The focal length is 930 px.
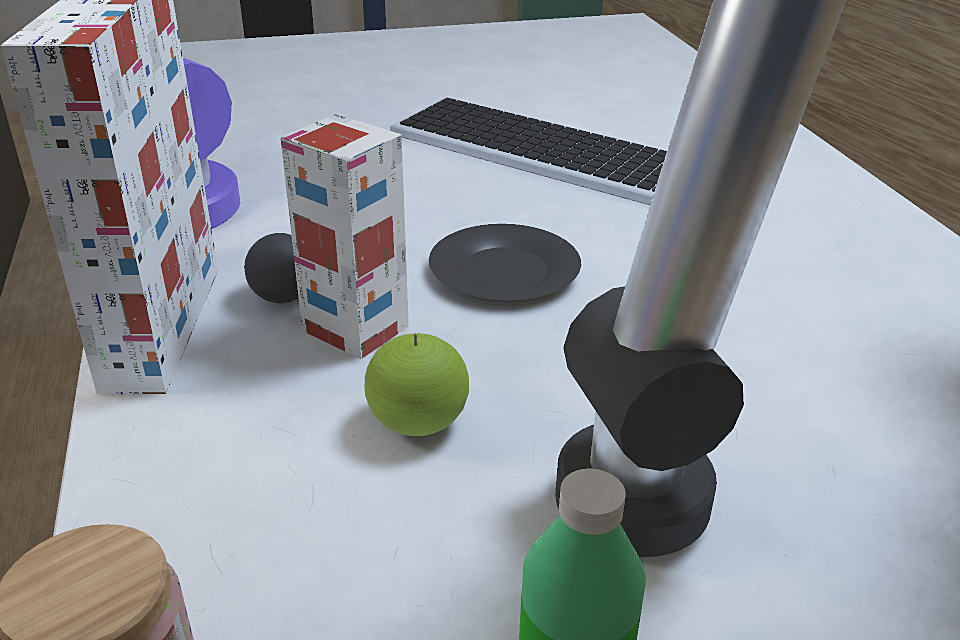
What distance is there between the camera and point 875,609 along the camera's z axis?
60.3cm

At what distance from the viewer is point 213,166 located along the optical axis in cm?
107.0

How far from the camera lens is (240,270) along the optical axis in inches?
37.26

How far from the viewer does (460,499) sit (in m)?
0.681

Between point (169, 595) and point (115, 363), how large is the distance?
1.226 feet

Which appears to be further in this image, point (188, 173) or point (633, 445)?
point (188, 173)

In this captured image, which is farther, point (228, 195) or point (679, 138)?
point (228, 195)

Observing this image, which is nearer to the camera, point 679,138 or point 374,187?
point 679,138

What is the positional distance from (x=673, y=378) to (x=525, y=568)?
0.160 metres

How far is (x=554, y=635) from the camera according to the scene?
0.450m

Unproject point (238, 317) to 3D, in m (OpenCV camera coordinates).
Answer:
(-0.226, -0.002, 0.875)

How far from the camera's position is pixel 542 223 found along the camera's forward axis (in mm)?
1038

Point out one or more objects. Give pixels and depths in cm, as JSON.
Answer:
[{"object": "plate", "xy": [504, 262], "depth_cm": 95.8}, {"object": "keyboard", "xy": [538, 147], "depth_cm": 117.1}]

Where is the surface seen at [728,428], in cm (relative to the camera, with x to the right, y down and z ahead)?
(15.9, 7.0, 59.8)

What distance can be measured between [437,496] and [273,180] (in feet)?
1.879

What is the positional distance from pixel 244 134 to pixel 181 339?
496 millimetres

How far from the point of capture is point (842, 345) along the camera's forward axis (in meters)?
0.849

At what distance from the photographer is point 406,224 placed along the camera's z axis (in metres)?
1.033
